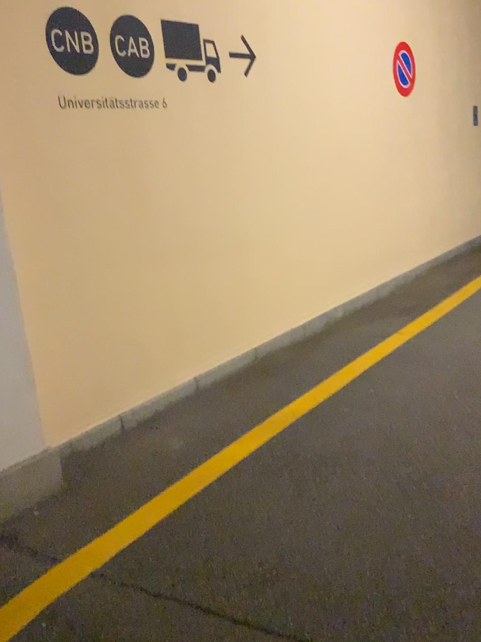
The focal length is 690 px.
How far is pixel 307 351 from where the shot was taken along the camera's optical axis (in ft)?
15.8

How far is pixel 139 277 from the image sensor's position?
3.93 meters

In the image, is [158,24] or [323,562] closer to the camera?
[323,562]

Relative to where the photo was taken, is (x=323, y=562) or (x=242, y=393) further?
(x=242, y=393)

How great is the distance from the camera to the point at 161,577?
8.10 feet

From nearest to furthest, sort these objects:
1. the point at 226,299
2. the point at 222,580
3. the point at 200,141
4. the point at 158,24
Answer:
the point at 222,580, the point at 158,24, the point at 200,141, the point at 226,299

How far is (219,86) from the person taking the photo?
172 inches

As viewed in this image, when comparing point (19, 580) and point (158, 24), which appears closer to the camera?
point (19, 580)

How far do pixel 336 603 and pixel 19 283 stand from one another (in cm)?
205

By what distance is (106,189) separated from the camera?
3.69m

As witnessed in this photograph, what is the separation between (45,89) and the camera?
333cm

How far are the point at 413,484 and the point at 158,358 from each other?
1.79 metres

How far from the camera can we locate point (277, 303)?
4985 mm

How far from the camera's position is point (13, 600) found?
96.8 inches

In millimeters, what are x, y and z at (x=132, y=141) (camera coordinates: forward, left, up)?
(3802, 601, 1000)

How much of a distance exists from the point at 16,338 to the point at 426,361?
100 inches

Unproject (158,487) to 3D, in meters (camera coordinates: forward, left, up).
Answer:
(3.12, 0.37, -0.74)

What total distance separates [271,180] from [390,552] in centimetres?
304

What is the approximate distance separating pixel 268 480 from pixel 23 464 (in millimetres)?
1081

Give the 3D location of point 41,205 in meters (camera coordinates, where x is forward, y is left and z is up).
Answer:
(3.38, 0.97, 0.56)

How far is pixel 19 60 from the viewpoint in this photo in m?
3.20

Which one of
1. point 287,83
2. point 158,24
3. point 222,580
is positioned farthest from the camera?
point 287,83

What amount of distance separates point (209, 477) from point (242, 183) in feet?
7.23
